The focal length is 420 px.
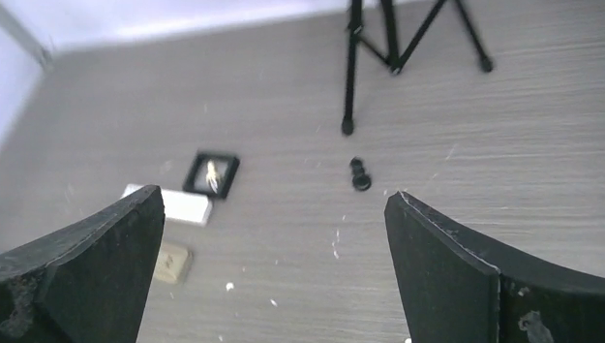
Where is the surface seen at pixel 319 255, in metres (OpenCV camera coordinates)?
(0.021, 0.105, 0.533)

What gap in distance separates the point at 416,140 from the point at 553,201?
0.573ft

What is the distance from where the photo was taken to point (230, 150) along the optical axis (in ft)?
2.159

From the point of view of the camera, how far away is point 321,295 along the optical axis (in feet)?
1.666

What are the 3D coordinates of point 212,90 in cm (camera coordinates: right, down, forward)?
(-16.3, -14.6, 74.1)

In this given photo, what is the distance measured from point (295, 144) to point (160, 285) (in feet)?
0.904

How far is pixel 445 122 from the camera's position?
1.913ft

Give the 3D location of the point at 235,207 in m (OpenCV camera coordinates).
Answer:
(-0.097, 0.052, 0.601)

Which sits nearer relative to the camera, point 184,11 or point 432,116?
point 432,116

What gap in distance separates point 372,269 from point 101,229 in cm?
43.9

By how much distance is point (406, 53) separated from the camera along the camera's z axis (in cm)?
60.1

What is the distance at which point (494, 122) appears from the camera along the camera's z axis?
56.4cm

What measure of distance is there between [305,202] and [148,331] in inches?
10.41

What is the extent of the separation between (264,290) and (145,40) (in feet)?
2.079

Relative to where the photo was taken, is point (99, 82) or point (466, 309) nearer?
point (466, 309)

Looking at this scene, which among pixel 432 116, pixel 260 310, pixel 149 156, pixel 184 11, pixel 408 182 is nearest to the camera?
pixel 260 310

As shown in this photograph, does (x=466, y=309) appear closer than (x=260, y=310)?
Yes

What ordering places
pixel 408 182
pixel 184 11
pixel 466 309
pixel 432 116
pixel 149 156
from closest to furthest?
pixel 466 309 → pixel 408 182 → pixel 432 116 → pixel 149 156 → pixel 184 11

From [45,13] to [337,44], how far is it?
0.683 metres

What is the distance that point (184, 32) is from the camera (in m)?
0.857

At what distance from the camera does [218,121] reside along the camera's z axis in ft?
2.286

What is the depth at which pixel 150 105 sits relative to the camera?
765 millimetres

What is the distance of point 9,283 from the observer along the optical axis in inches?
2.59
